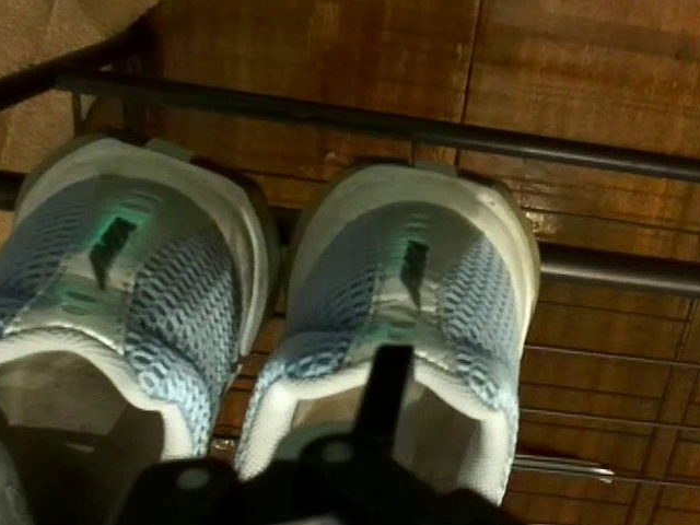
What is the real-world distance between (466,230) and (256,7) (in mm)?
396

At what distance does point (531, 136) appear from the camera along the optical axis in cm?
44.9

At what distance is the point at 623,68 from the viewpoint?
56.4cm

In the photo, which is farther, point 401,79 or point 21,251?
point 401,79

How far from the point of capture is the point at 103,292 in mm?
212

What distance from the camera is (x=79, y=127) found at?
1.991 ft

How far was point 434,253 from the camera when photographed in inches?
8.76

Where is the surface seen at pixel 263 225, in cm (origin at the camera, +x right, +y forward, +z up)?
(-2.8, 27.3, 1.2)

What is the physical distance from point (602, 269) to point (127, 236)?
16.4 cm

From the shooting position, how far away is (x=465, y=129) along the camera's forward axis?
1.482 feet

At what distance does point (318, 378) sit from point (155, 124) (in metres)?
0.45

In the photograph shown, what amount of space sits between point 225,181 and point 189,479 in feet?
0.55

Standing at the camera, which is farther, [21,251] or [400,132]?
[400,132]

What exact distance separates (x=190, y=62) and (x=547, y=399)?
39.6 centimetres

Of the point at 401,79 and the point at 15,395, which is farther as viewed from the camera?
the point at 401,79

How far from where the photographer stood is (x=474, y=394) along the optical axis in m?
0.20

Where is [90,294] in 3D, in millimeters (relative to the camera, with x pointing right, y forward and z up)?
(-63, 210, -8)

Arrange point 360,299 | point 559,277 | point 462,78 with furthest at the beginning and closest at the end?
point 462,78, point 559,277, point 360,299

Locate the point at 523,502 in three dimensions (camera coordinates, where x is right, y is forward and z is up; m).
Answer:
(0.162, 0.733, -0.226)

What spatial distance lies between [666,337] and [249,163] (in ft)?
1.20

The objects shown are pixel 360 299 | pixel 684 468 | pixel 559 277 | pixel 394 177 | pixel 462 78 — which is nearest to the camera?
pixel 360 299

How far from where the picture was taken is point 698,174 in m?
0.44

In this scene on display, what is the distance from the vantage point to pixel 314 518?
0.367ft
